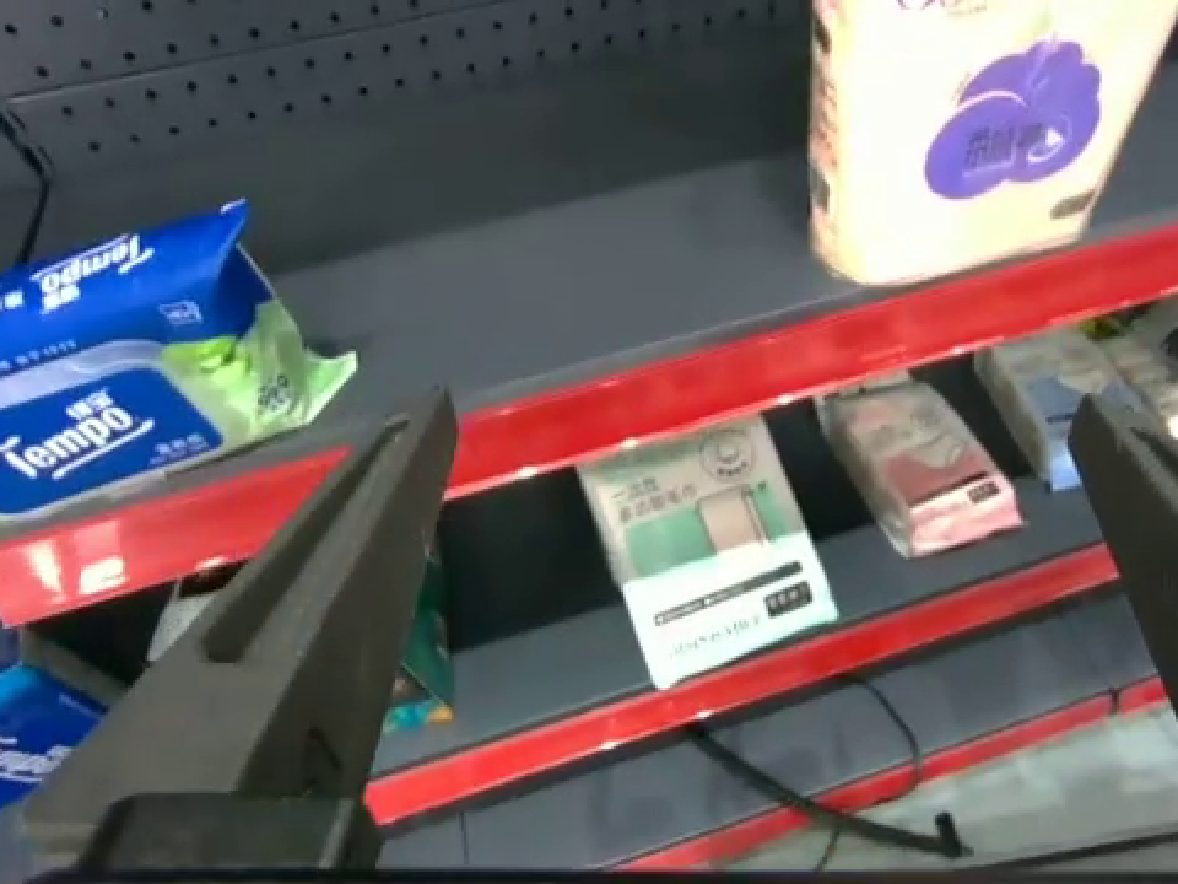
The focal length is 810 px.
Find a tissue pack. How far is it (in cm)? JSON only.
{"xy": [116, 359], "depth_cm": 31.2}
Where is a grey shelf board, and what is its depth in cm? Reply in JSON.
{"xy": [651, 799], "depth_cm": 96.3}
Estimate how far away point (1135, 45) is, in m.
0.340
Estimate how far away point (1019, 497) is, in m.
0.796
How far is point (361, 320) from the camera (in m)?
0.424
